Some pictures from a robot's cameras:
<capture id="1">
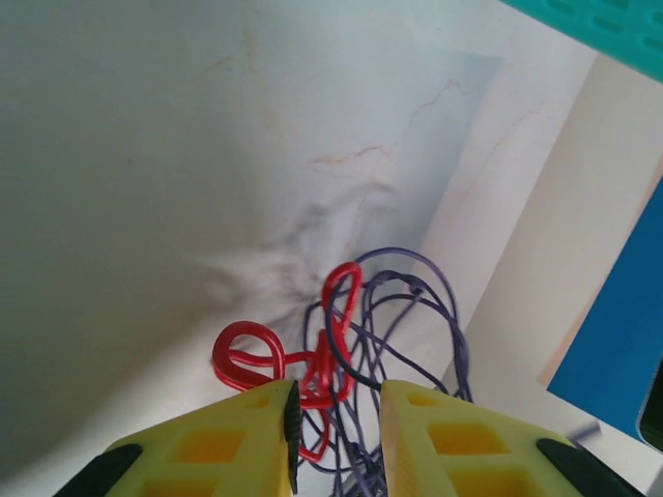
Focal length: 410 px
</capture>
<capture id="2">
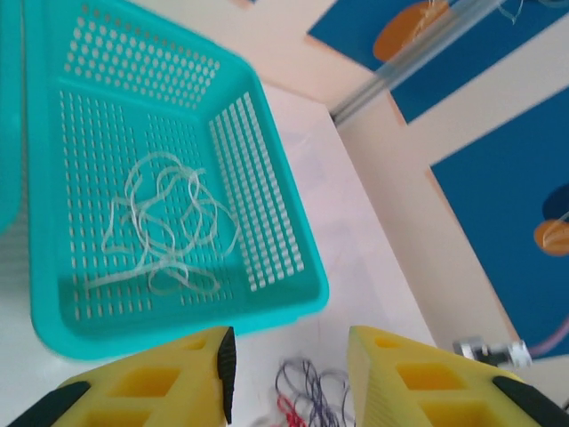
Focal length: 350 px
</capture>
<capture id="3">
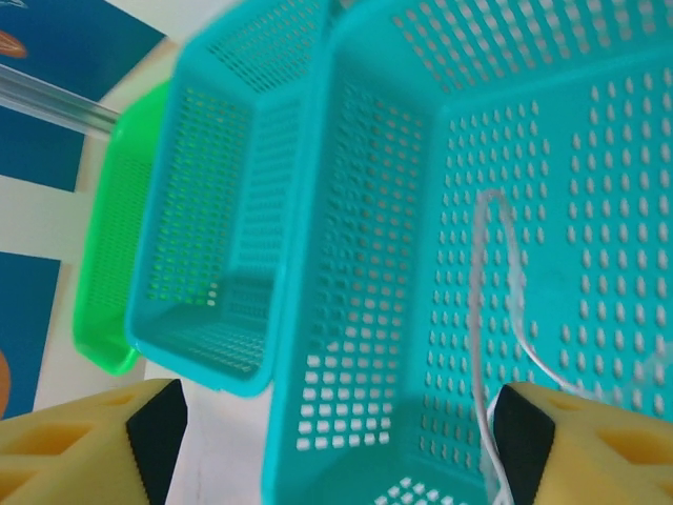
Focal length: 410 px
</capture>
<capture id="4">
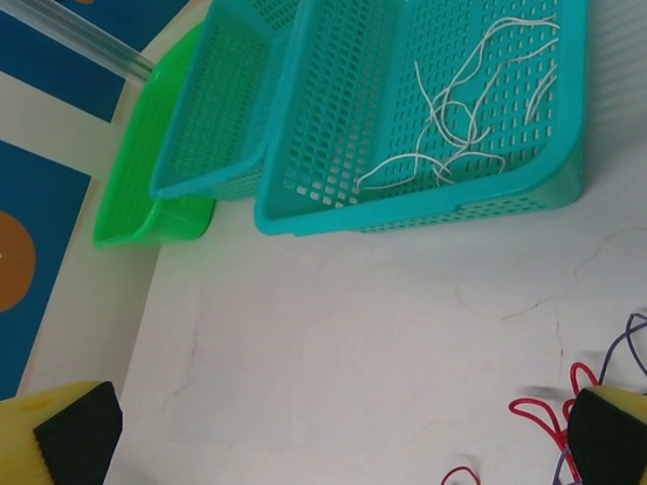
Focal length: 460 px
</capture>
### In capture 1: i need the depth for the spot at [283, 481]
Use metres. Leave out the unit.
0.072

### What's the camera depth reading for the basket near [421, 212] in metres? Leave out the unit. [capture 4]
0.256

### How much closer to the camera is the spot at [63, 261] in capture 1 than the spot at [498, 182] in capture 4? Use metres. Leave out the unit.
0.161

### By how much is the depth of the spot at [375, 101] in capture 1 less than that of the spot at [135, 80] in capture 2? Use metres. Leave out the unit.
0.306

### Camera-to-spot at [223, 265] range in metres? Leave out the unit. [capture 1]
0.094

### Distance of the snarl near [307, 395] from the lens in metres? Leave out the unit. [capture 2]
0.417

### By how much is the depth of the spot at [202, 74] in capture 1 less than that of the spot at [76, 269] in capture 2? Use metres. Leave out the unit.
0.235

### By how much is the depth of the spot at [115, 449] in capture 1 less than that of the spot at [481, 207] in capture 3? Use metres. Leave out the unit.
0.223

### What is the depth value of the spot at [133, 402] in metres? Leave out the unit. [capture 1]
0.089

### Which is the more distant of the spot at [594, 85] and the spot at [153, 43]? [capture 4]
spot at [153, 43]

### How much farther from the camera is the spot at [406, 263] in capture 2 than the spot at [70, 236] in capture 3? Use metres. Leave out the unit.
0.151

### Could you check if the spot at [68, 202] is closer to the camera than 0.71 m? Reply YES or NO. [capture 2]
YES.

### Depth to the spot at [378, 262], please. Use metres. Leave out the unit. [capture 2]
0.672

